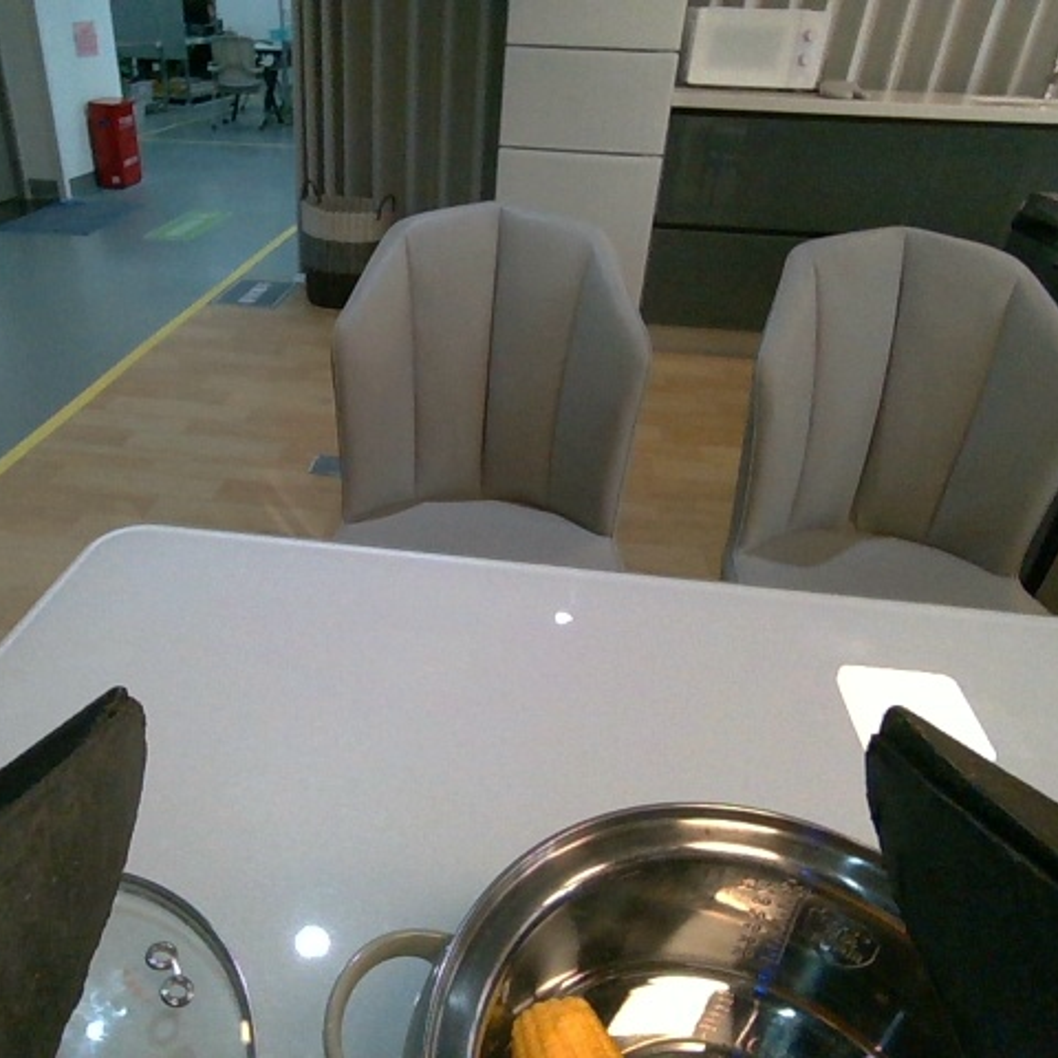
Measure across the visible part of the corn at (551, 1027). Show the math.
Real span ≈ 3.7 cm
Opposite edges: (512, 1027), (602, 1027)
Span in pixels = 602 − 512 = 90 px
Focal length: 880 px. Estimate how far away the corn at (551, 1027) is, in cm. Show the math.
Depth = focal length × real span / span in pixels = 880 × 3.7 / 90 = 36.2 cm
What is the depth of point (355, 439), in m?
1.39
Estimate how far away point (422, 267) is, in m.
1.36
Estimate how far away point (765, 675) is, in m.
0.68
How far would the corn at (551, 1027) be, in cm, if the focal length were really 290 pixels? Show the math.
Depth = focal length × real span / span in pixels = 290 × 3.7 / 90 = 11.9 cm
